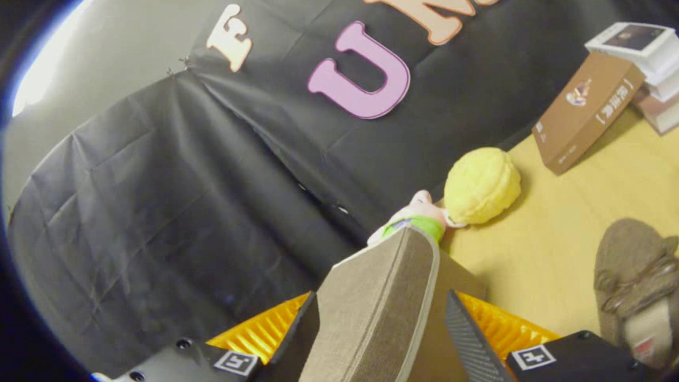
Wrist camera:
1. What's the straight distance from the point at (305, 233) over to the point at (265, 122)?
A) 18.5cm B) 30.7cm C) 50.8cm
C)
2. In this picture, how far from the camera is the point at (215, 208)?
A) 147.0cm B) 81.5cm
B)
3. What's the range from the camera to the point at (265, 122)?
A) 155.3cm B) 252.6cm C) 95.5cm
C)
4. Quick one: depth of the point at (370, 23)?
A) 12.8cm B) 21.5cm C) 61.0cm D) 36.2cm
C)
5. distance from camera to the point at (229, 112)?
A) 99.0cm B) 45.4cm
A)
